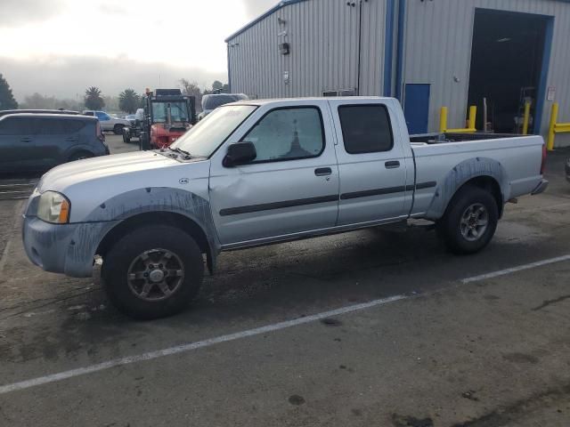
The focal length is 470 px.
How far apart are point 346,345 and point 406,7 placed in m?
11.8

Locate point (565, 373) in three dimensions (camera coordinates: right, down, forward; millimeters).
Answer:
(1929, 1098, 3223)

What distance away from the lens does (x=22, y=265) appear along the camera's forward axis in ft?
18.5

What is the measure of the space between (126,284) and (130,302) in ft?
0.55

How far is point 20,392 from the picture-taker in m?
3.07

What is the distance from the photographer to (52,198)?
384 centimetres

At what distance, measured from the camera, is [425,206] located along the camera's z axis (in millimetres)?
5305

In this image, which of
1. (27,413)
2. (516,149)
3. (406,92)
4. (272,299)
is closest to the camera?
(27,413)

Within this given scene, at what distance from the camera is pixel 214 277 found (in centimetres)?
520

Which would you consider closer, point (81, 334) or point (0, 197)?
point (81, 334)

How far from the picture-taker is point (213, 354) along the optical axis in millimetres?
3533

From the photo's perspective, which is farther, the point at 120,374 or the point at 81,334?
the point at 81,334

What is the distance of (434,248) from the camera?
607 centimetres

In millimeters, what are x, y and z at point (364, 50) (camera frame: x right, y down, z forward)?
(2319, -4755, 13656)

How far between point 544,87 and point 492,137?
1215 centimetres

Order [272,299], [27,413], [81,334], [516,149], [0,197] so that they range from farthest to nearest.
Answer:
1. [0,197]
2. [516,149]
3. [272,299]
4. [81,334]
5. [27,413]

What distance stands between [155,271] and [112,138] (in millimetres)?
28379

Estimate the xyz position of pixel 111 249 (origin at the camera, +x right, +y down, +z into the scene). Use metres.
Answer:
(-1.43, 0.30, 3.87)

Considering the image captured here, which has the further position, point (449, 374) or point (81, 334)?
point (81, 334)

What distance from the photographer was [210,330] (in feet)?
12.9

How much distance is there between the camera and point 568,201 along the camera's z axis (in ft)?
29.6

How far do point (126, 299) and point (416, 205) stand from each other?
319 cm

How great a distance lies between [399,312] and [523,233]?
3.53 meters
